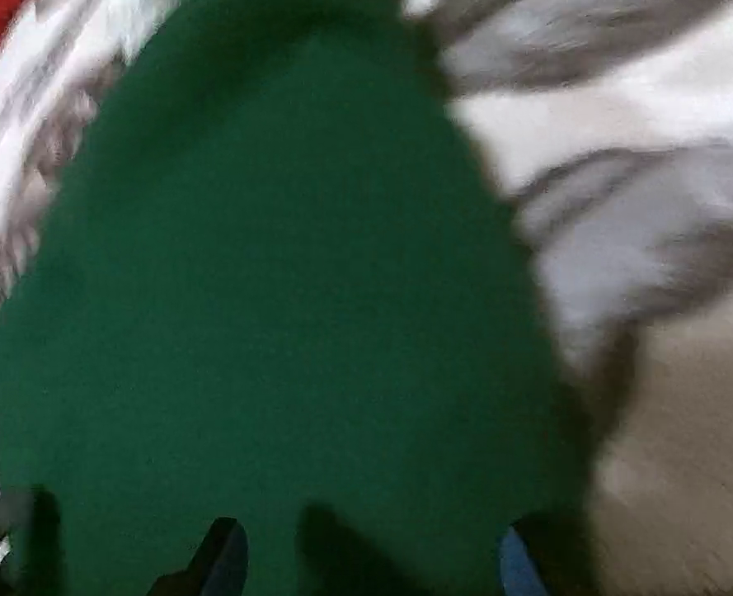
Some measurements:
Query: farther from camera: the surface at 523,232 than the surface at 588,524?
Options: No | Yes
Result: Yes
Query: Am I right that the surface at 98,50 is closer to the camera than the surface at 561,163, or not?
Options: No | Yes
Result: No
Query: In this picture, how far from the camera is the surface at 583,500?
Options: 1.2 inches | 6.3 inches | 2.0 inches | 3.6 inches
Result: 6.3 inches
